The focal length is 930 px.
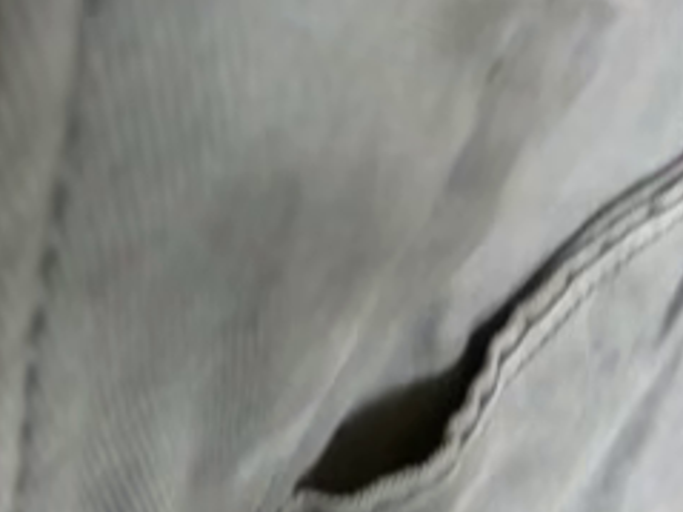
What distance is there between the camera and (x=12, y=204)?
3.17 inches

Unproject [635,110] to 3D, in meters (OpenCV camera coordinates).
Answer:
(0.053, -0.026, 0.175)

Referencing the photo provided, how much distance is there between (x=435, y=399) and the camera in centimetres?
14.8

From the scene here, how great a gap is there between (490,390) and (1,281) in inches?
3.75

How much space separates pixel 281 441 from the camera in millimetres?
119

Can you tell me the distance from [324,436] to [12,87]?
0.068 m

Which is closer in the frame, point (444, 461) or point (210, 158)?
point (210, 158)

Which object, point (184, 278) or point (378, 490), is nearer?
point (184, 278)

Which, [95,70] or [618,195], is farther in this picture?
[618,195]

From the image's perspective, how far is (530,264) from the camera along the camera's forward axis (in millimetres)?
160

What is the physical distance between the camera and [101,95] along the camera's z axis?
8.6 centimetres

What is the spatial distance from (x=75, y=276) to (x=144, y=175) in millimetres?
12

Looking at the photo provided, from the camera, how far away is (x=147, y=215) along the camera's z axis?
0.094 meters

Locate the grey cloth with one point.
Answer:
(350,175)

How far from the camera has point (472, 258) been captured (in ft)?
0.480

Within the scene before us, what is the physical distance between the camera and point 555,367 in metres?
0.172

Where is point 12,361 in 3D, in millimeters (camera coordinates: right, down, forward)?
(-30, 10, 83)

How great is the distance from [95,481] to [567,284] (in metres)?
0.103
